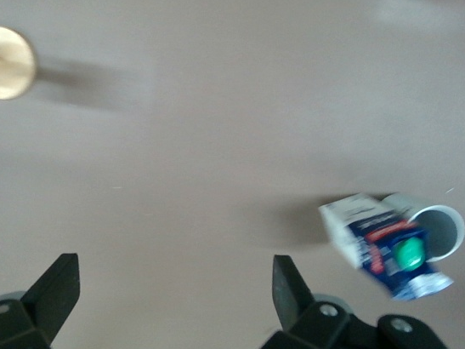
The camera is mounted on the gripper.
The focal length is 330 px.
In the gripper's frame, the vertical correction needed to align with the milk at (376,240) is 0.071 m down.
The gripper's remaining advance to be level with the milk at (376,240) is 0.238 m.
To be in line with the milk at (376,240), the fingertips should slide 0.233 m right.
